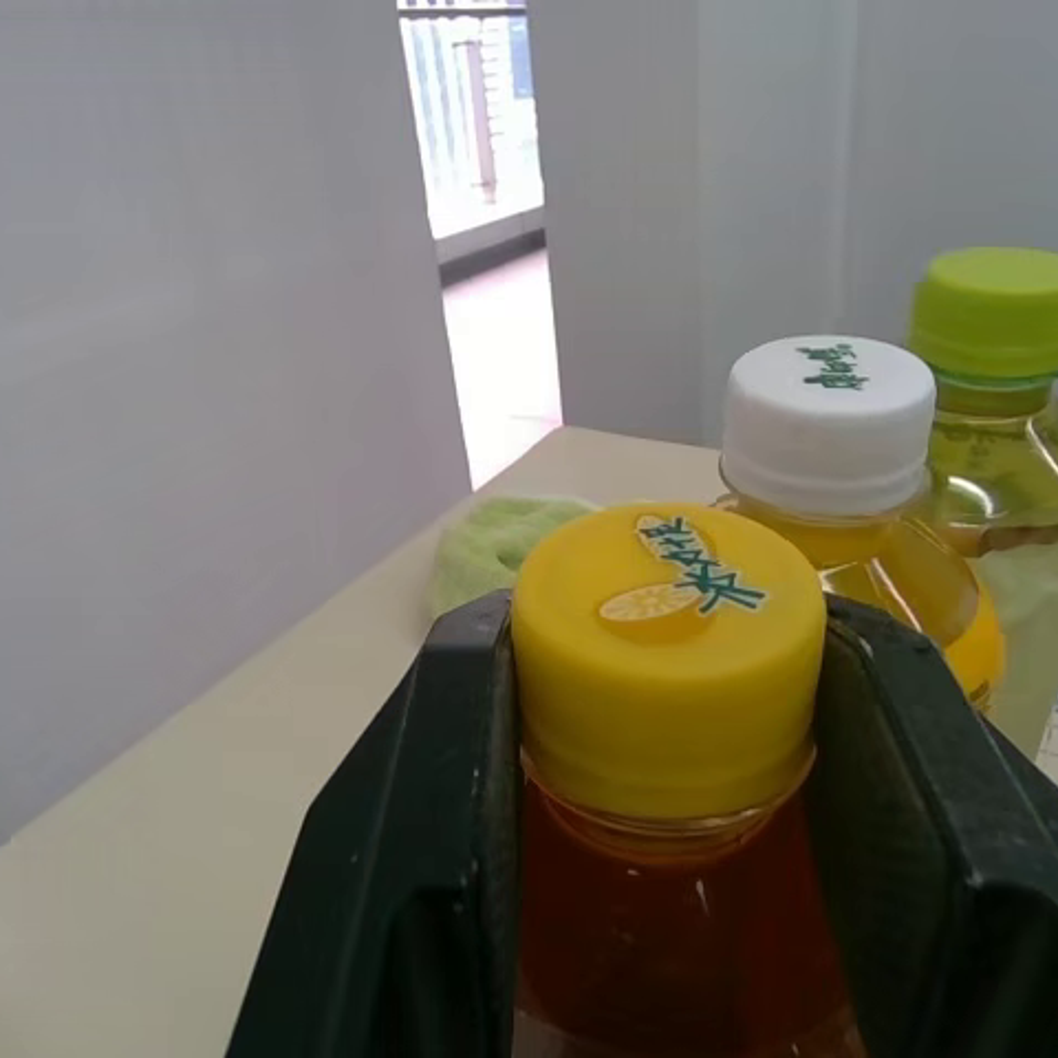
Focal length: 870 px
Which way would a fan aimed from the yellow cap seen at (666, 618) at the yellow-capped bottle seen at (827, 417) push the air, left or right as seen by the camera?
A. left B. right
B
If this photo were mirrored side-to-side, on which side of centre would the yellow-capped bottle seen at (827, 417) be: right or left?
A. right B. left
B
